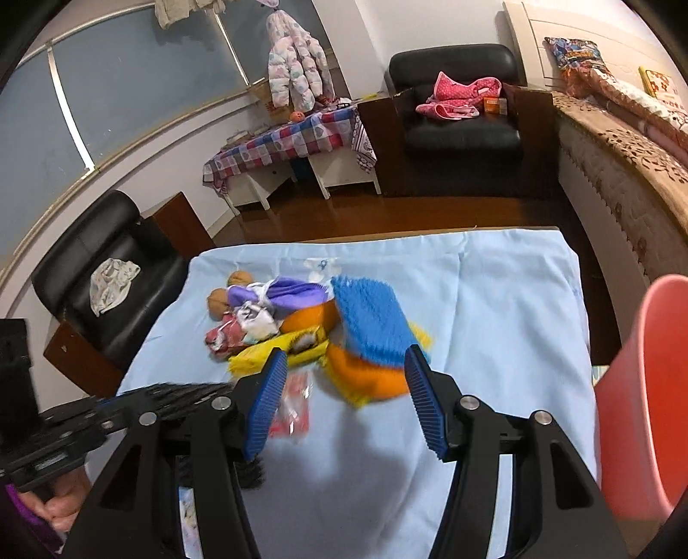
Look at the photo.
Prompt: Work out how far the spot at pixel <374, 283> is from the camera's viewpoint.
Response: roughly 22.3 centimeters

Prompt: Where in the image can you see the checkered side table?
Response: <293, 142>

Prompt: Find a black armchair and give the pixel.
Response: <465, 121>

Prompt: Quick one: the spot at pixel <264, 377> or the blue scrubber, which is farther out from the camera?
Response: the blue scrubber

